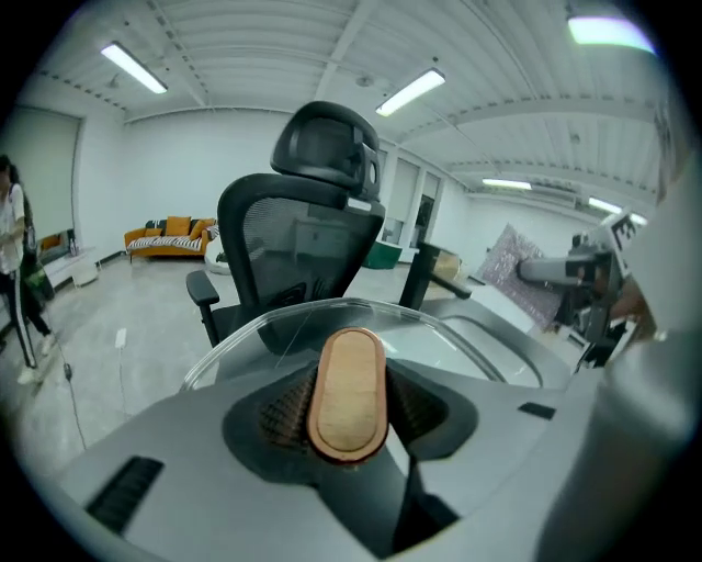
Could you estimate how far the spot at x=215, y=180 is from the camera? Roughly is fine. 210 centimeters
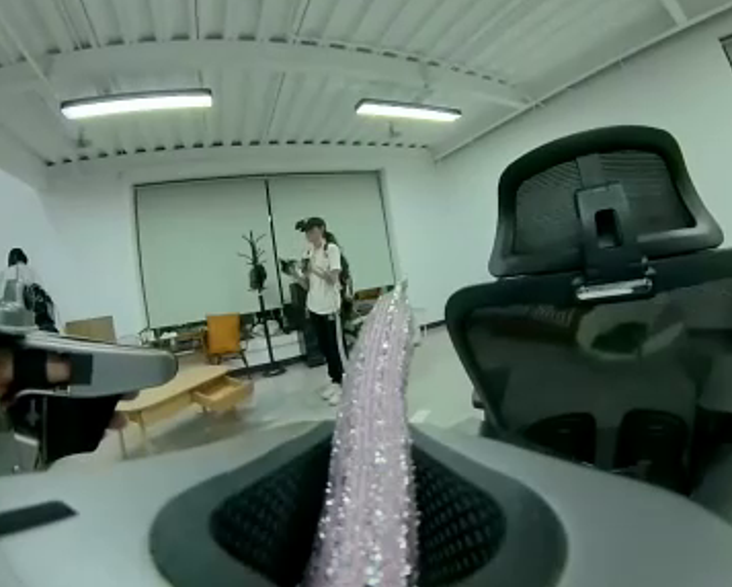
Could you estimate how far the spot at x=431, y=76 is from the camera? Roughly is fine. 250 centimeters
